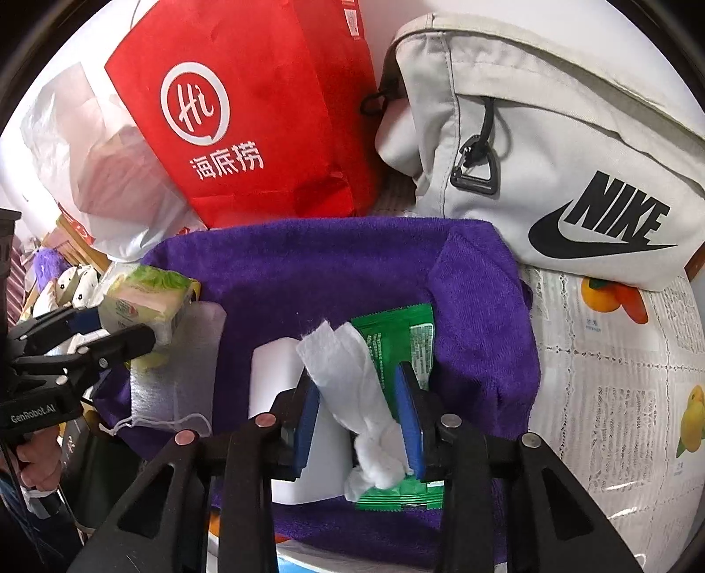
camera distance: the crumpled white wipe at (353,379) less than the green foil sachet at (397,335)?
yes
Tell me which of the spot at (193,266) and the white rectangular block at (273,375) is more distant from the lens. Use a full sentence.
Comparing how far the spot at (193,266) and the white rectangular block at (273,375) are from the camera, the farther is the spot at (193,266).
Depth reading at the light grey fabric nike bag at (551,154)? Use a full sentence.
Along the camera's viewing axis, the light grey fabric nike bag at (551,154) is 11.3 cm out.
quick q: the spot at (521,188) under 6.8 cm from the cam?
no
Quick check: how far is the light grey fabric nike bag at (551,154) from the crumpled white wipe at (353,379)? Use a full sentence.
The distance from the light grey fabric nike bag at (551,154) to the crumpled white wipe at (353,379) is 16.8 cm.
